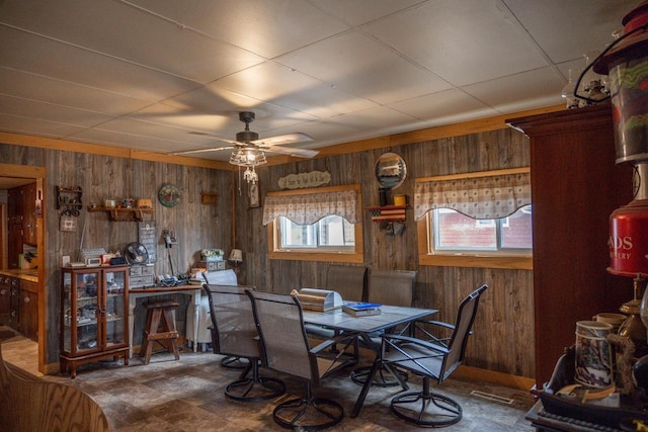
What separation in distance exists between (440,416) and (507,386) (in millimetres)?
947

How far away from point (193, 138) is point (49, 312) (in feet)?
7.72

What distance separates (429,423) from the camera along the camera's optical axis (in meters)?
2.94

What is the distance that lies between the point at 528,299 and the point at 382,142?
7.08ft

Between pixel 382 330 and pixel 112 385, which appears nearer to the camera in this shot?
pixel 382 330

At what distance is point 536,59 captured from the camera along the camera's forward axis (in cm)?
247

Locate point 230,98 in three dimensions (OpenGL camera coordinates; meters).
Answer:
(-0.71, 0.90, -3.08)

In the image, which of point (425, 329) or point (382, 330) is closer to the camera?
point (382, 330)

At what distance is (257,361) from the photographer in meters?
3.64

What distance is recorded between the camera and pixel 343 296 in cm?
450

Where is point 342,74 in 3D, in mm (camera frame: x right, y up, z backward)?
(123, 930, -2648)

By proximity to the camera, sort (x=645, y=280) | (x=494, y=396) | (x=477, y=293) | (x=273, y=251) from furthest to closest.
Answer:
(x=273, y=251) > (x=494, y=396) > (x=477, y=293) > (x=645, y=280)

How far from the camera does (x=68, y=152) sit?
14.5 feet

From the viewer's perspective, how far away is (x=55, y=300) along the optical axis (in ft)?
13.9

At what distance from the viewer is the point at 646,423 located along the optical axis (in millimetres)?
792

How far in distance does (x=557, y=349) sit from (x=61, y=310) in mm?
4569

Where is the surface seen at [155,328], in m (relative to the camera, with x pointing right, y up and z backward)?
(-1.92, -1.28, -4.60)

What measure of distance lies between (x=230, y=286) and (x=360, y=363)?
70.9 inches

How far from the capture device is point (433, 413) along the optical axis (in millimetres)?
3131

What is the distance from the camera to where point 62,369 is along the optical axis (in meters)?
4.18

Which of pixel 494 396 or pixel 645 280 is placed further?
pixel 494 396

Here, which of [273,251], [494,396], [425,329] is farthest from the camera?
[273,251]

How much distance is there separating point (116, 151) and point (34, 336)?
3.00 meters
